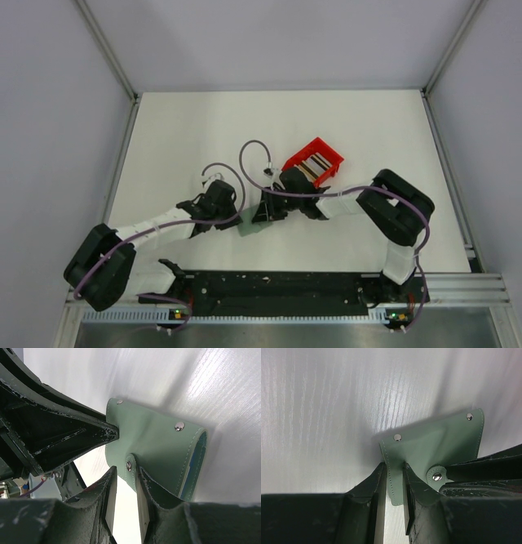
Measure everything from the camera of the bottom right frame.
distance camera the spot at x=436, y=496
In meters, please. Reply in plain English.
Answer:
The spot at x=436, y=496 has a depth from the camera of 0.074 m.
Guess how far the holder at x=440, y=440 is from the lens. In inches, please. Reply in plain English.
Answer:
From the lens, the holder at x=440, y=440 is about 5.8 in away.
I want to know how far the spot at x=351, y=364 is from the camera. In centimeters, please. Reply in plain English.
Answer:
The camera sees the spot at x=351, y=364 at a depth of 10.6 cm.
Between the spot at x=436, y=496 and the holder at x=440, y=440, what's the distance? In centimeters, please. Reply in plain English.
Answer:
Measured in 3D, the distance from the spot at x=436, y=496 to the holder at x=440, y=440 is 8.2 cm.
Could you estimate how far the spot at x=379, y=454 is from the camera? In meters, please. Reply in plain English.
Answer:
From where the picture was taken, the spot at x=379, y=454 is about 0.143 m away.
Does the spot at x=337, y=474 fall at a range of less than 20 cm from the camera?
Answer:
Yes
